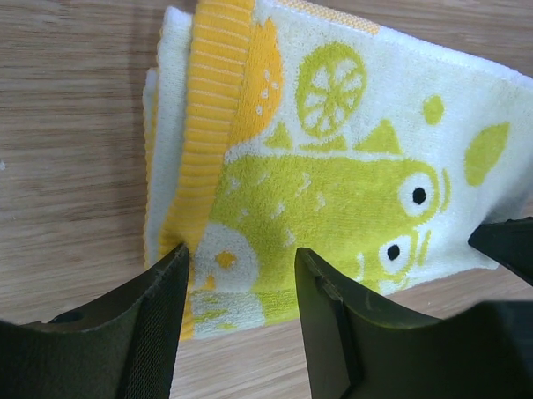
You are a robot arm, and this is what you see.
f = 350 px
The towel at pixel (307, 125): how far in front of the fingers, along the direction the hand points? 4.2 cm along the approach axis.
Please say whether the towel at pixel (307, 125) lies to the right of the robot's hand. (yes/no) Yes.
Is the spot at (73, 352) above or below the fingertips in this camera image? In the camera image, the spot at (73, 352) is below the fingertips.
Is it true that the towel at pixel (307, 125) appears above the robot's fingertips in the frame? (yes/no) Yes.
